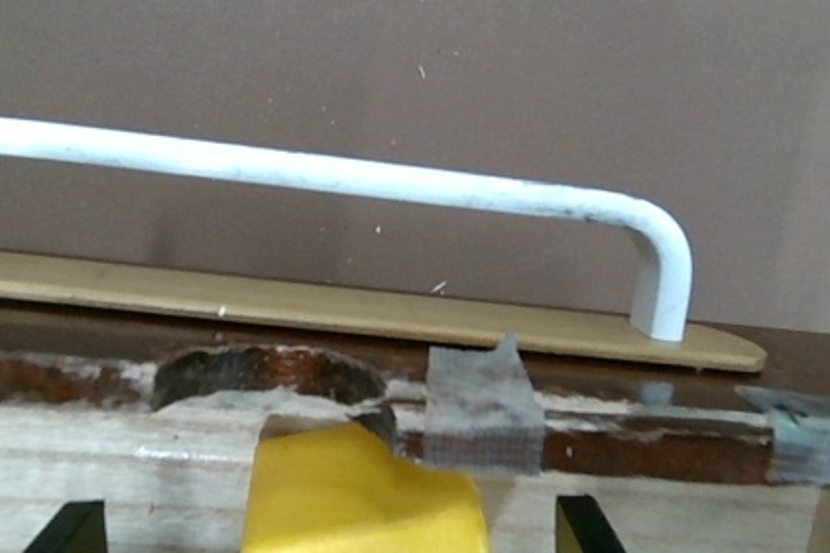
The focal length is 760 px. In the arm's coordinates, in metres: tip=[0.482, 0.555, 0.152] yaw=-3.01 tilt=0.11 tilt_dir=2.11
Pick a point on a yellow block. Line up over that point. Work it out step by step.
Yellow block: pixel (366, 550)
Spot straight below the gripper: (332, 510)
Gap right in the image ≈ 0.006 m
Gap up in the image ≈ 0.002 m
Image right, in the arm's axes = (cos(yaw), sin(yaw)) = (cos(-3.01), sin(-3.01)) = (-0.991, -0.131)
Image up, in the arm's axes = (-sin(yaw), cos(yaw)) = (0.131, -0.991)
Move = gap right × image right + gap up × image up = 0.006 × (-0.991, -0.131) + 0.002 × (0.131, -0.991) = (-0.006, -0.003) m
Target = tip + move = (0.482, 0.555) + (-0.006, -0.003) = (0.476, 0.552) m
Distance to move = √((-0.006)² + (-0.003)²) = 0.007 m
Lined up before the move (within 0.02 m)? 0.007 < 0.02, so yes
